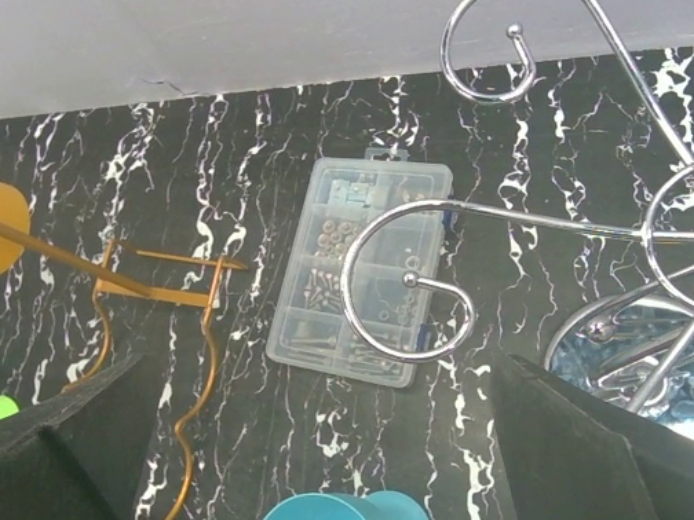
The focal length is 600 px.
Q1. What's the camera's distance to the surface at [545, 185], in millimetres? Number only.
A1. 548

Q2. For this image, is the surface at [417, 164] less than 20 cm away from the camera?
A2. no

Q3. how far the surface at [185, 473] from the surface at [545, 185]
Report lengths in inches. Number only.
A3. 17.2

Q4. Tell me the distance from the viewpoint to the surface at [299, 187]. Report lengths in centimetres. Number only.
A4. 63.6

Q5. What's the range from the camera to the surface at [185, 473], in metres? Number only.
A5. 0.570

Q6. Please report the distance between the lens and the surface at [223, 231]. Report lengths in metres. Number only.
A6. 0.650

